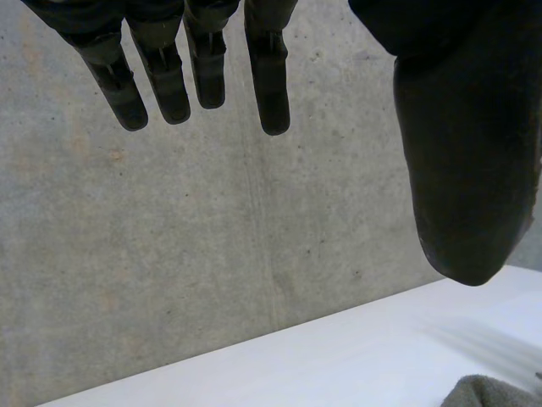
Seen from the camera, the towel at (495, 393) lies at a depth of 36 cm.
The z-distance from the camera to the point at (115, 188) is 59 cm.
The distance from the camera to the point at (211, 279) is 66 cm.
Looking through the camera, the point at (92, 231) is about 59 cm away.
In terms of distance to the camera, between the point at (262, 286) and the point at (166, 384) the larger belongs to the point at (262, 286).
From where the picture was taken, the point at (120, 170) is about 60 cm away.
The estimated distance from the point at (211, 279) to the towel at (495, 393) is 47 cm.
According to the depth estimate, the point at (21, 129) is 54 cm from the camera.
